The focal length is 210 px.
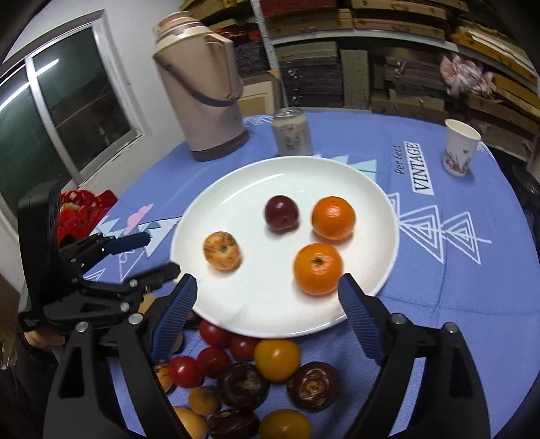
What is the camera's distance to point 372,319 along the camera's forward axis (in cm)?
7.2

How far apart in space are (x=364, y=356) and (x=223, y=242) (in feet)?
0.574

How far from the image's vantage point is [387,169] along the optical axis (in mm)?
290

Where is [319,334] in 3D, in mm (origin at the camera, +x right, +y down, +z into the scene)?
(46, 99, 160)

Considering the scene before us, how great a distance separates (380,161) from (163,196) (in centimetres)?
42.7

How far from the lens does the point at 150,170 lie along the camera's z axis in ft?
1.705

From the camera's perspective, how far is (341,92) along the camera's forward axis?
3.388 feet

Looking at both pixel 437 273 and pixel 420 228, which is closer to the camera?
pixel 437 273

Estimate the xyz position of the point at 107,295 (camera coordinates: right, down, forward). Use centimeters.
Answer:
(-12.0, 5.5, 11.5)

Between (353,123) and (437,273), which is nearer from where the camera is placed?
(437,273)

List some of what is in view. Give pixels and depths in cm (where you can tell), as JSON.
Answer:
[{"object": "striped yellow-orange fruit", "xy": [222, 250], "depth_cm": 20.9}, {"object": "white plate", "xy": [270, 304], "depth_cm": 18.4}, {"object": "red bag", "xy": [81, 209]}, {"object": "dark red plum", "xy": [281, 213], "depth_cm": 22.3}]

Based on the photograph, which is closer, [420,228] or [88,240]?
[88,240]

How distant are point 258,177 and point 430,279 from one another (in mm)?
271

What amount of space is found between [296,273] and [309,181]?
160mm

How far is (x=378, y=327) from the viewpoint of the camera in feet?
0.218

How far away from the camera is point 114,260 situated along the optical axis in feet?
0.976

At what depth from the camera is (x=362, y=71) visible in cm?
87.8

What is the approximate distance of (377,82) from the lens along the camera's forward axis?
3.476 ft
